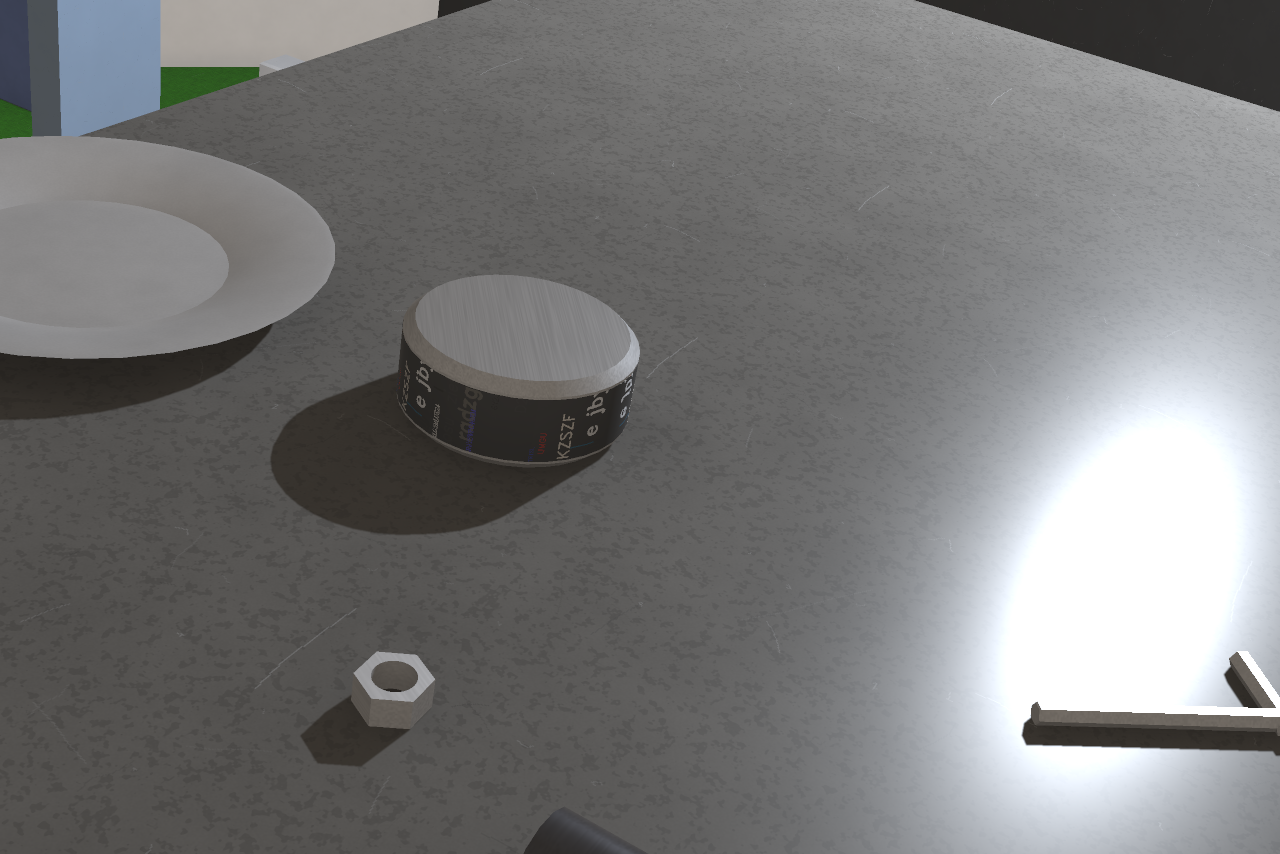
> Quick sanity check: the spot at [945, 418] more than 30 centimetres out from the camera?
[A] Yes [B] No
A
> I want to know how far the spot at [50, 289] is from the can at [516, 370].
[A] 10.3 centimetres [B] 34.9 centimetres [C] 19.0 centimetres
C
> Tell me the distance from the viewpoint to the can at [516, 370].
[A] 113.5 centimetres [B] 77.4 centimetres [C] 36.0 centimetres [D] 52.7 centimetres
D
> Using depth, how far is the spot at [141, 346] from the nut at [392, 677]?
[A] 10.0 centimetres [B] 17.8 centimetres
B
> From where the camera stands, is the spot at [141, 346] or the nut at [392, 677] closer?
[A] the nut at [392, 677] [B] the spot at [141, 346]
A
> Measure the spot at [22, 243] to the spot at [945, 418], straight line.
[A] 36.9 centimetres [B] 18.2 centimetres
A
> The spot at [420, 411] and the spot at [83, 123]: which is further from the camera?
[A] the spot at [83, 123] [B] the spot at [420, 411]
A
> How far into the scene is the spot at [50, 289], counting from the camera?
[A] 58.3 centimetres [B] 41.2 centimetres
A
